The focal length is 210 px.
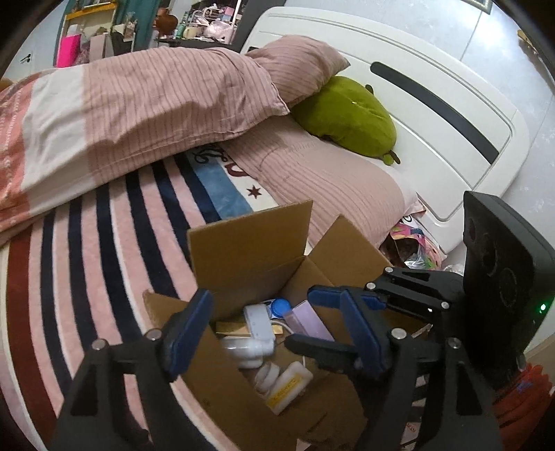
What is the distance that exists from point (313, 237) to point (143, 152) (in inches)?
14.46

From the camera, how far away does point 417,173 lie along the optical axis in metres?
0.553

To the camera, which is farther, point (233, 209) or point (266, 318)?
point (233, 209)

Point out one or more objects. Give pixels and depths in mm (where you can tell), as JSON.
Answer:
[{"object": "blue cap", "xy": [279, 307], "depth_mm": 290}, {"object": "yellow-labelled white bottle", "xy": [288, 385], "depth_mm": 211}, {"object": "white adapter", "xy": [258, 323], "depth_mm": 247}, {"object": "orange sleeve", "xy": [520, 399]}, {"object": "green plush toy", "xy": [347, 118], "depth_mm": 499}, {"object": "white headboard", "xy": [434, 104], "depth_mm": 436}]

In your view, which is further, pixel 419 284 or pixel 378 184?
pixel 378 184

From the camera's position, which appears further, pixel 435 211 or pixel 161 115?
pixel 435 211

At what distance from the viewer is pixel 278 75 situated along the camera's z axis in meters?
0.395

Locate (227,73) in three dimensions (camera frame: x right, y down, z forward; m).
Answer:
(-0.105, -0.347, 0.353)

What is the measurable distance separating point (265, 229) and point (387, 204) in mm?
363

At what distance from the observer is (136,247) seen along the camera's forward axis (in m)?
0.286

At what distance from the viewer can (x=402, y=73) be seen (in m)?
0.466

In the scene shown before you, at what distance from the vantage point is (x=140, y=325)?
0.220 meters

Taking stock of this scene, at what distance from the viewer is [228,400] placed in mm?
96

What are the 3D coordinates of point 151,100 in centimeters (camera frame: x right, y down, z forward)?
(-24.0, -25.8, 29.4)

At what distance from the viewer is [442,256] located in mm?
535

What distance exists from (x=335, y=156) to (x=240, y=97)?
10.99 inches

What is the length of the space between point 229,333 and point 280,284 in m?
0.093

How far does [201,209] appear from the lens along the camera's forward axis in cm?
38.4
